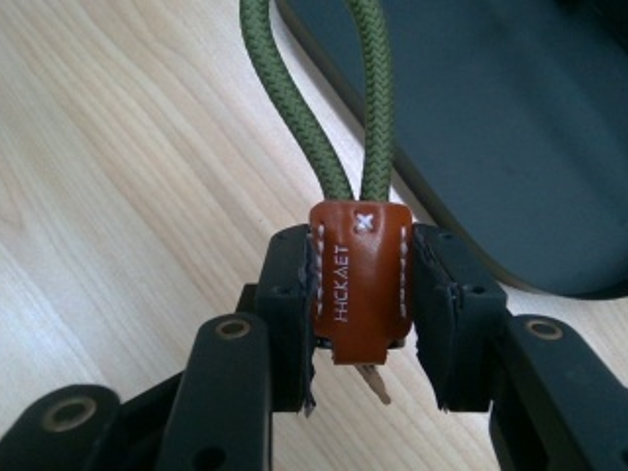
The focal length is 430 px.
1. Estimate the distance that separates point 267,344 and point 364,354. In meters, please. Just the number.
0.025
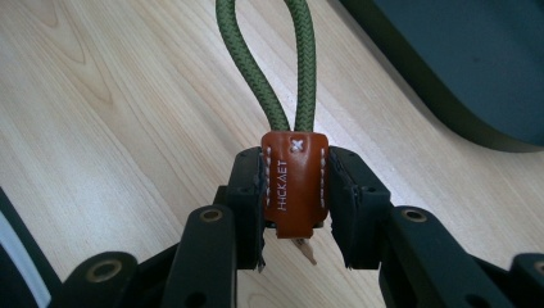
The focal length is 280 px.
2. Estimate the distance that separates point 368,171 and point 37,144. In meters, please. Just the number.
0.236
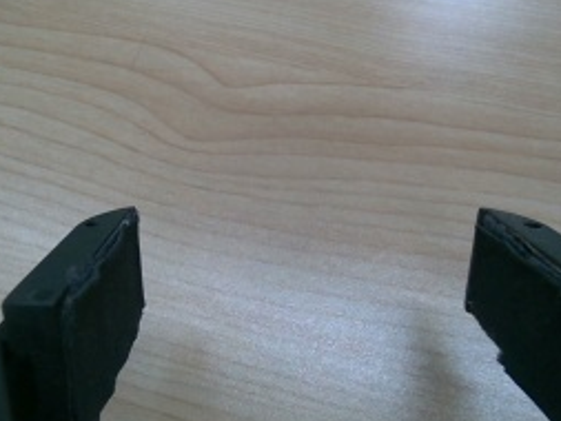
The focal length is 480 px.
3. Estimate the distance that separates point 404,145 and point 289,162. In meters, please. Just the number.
0.036
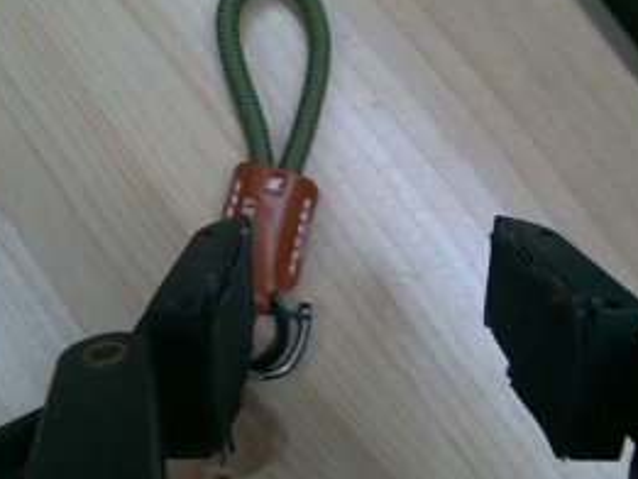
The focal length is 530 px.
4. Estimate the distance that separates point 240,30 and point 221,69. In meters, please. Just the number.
0.014
